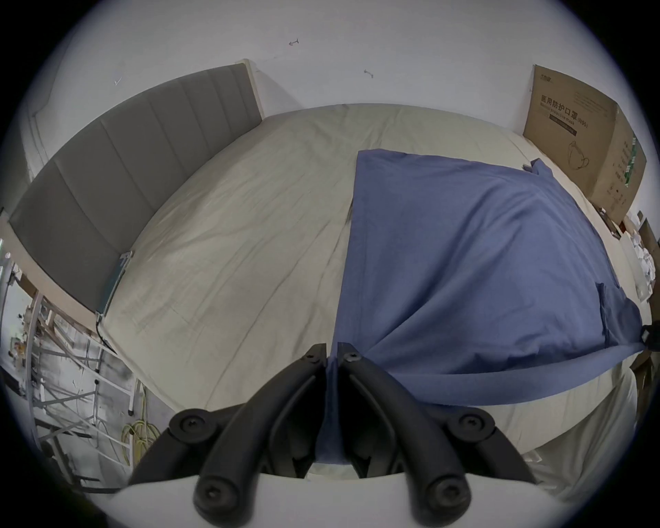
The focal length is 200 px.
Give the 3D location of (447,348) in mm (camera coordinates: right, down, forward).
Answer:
(94, 67, 129)

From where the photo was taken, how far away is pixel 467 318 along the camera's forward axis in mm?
141

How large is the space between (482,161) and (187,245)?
24.59 inches

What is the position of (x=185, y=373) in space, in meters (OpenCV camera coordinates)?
(-0.150, 0.113, 0.146)

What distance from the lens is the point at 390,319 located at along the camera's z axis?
0.15m

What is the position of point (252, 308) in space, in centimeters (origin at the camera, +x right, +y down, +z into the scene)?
(-7.9, 4.4, 18.5)

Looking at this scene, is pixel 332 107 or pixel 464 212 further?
pixel 332 107

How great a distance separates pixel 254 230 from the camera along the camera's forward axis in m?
0.26

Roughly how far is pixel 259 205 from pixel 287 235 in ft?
0.32

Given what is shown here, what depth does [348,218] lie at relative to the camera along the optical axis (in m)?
0.24

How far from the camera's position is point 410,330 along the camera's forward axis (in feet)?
0.47

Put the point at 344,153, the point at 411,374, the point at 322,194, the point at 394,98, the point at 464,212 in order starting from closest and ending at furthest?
the point at 411,374 < the point at 464,212 < the point at 322,194 < the point at 344,153 < the point at 394,98

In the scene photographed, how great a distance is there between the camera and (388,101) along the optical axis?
0.72 metres

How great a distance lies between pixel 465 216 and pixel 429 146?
26.6cm

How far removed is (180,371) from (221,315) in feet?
0.27

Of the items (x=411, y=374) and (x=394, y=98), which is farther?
(x=394, y=98)

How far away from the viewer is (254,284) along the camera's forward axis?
20.3 cm

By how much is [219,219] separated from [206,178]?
0.25 meters

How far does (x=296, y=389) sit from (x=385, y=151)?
401 millimetres

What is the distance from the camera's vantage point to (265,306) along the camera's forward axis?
0.18 metres

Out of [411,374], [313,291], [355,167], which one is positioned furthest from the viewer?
[355,167]

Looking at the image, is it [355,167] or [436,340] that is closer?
[436,340]

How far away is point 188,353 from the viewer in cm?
16.0
